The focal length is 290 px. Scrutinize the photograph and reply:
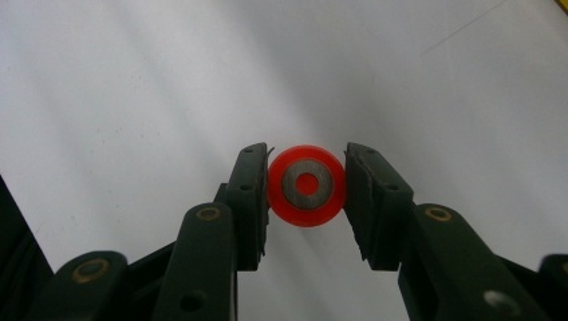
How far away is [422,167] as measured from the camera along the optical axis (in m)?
0.141

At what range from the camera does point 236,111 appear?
14.5 centimetres

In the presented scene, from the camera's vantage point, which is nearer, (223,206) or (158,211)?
(223,206)

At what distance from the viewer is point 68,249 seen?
0.450 feet

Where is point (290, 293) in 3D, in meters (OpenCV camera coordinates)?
(0.003, 0.062, 0.135)

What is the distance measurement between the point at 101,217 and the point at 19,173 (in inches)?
1.84

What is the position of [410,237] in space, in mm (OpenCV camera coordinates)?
(29, 18, 67)

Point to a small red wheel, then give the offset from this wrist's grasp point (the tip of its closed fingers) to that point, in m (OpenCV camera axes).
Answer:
(307, 186), offset (-0.002, 0.001, -0.024)

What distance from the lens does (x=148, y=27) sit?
0.494ft

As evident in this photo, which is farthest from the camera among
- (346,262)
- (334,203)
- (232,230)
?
(346,262)

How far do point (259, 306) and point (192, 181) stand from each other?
6.7 cm

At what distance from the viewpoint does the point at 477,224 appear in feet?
0.453

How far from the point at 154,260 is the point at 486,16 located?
18.6 centimetres

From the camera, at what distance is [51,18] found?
152 mm

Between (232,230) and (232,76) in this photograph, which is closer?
(232,230)

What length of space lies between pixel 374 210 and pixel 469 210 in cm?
9.3

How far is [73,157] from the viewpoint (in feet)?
0.468

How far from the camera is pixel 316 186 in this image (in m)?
0.089
